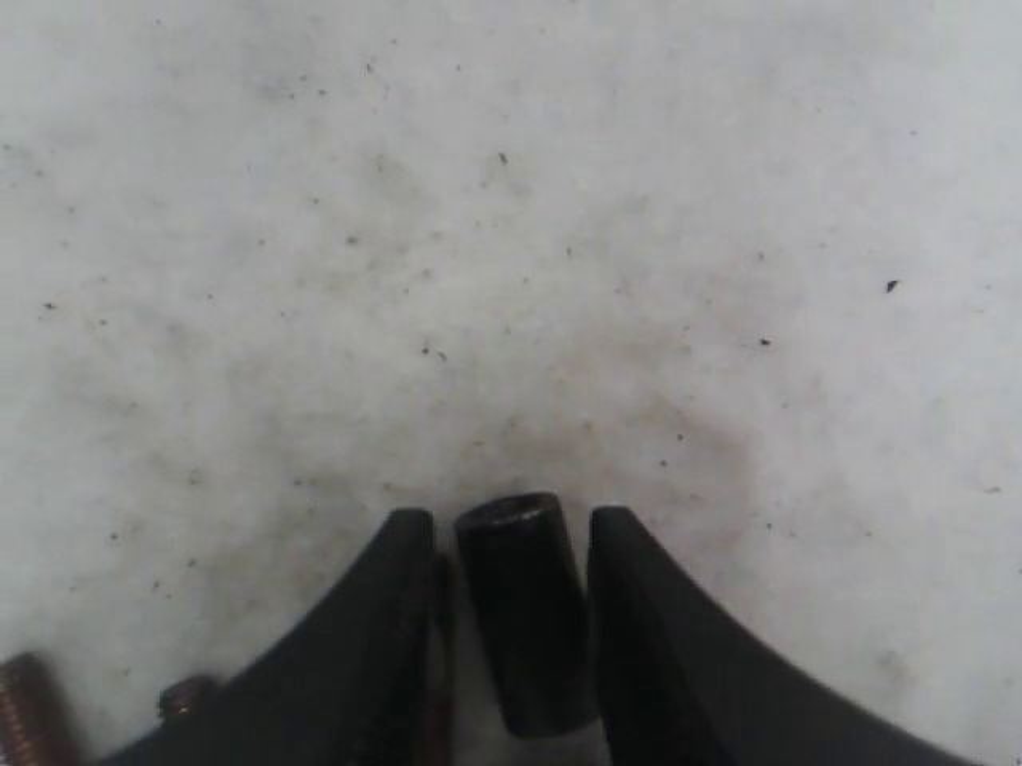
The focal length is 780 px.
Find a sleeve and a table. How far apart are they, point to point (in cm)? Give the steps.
Sleeve: pixel (524, 631), depth ≈ 11.5 cm
Table: pixel (479, 240), depth ≈ 13.0 cm
Gap in the image plane ≈ 6.0 cm
Depth gap = 13.0 - 11.5 = 1.5 cm
Distance = sqrt(gap in the image plane^2 + depth gap^2) = sqrt(6.0^2 + 1.5^2) = 6.2 cm
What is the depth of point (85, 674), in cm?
12.2
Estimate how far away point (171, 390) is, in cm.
12.5
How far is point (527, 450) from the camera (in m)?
0.130
